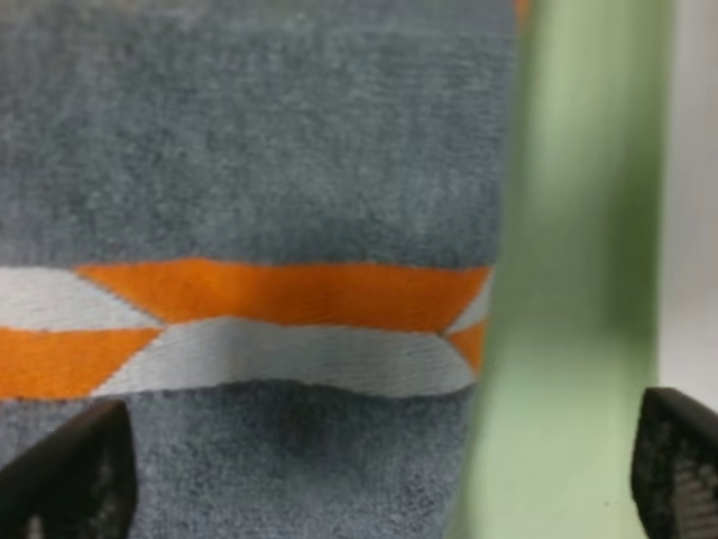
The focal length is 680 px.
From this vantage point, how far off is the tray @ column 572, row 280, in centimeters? 19.5 cm
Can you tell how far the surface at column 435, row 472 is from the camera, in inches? 6.5 in
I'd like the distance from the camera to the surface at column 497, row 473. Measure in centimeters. 21.1 cm
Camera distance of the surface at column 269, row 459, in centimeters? 15.5 cm
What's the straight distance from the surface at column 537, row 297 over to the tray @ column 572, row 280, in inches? 0.4 in
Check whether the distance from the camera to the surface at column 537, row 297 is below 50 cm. yes
